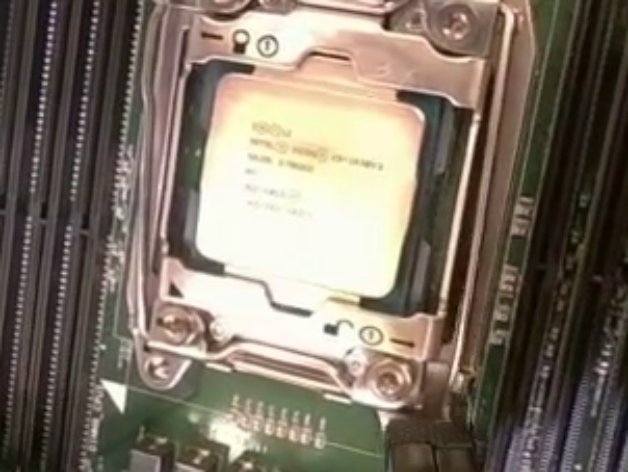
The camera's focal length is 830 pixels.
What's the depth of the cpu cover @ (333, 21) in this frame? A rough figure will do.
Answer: 15 centimeters
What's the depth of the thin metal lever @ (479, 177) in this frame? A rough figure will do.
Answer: 15 centimeters
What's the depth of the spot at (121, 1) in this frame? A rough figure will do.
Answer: 17 centimeters
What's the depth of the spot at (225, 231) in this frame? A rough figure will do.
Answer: 16 centimeters
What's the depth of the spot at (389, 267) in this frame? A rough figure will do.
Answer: 16 centimeters
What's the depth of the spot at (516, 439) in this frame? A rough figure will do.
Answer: 16 centimeters
